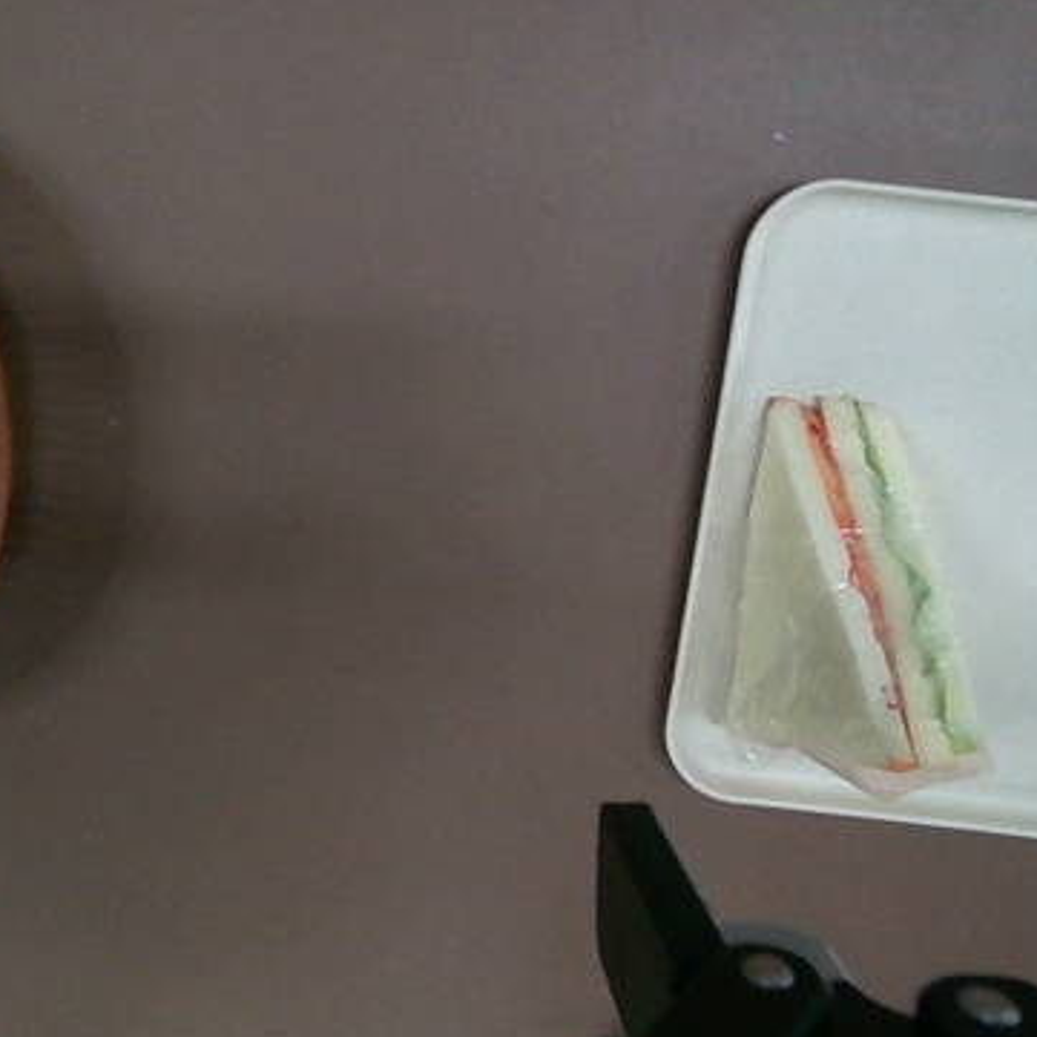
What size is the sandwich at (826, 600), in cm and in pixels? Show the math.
True span ≈ 15.0 cm
Opposite edges: (779, 401), (871, 790)
Apparent span = sqrt((871 - 779)^2 + (790 - 401)^2) = 400 px
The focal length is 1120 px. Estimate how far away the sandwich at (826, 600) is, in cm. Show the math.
Distance from the camera = focal length * true span / apparent span = 1120 * 15.0 / 400 = 42.0 cm
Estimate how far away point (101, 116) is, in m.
0.445
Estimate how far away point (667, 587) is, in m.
0.473
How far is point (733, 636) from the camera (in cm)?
47.5
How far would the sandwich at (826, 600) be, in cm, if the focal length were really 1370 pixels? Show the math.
Distance from the camera = focal length * true span / apparent span = 1370 * 15.0 / 400 = 51.4 cm
